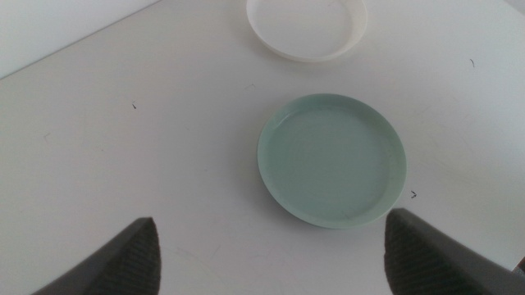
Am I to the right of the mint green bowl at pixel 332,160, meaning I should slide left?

No

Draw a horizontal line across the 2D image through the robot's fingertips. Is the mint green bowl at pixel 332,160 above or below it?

Above

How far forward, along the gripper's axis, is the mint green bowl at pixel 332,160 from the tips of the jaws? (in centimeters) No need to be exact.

35 cm

